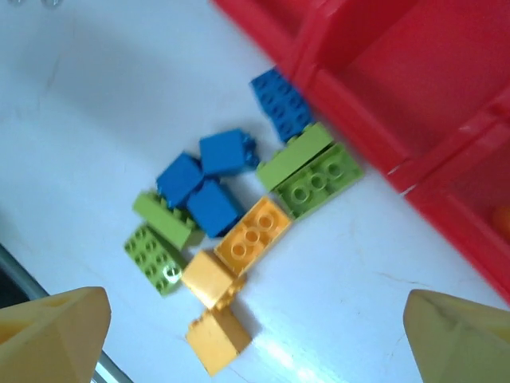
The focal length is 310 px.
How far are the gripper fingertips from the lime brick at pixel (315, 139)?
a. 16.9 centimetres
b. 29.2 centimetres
a

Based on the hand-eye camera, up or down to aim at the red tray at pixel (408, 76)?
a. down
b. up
b

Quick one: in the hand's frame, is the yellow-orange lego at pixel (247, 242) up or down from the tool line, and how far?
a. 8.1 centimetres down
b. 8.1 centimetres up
a

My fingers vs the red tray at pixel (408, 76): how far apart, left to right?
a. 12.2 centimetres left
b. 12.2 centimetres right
b

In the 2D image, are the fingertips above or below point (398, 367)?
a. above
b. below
a

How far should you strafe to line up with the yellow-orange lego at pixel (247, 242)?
0.8 centimetres left

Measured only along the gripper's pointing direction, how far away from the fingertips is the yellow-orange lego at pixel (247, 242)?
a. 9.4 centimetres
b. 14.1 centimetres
b

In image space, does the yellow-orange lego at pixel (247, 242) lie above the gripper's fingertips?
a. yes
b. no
a

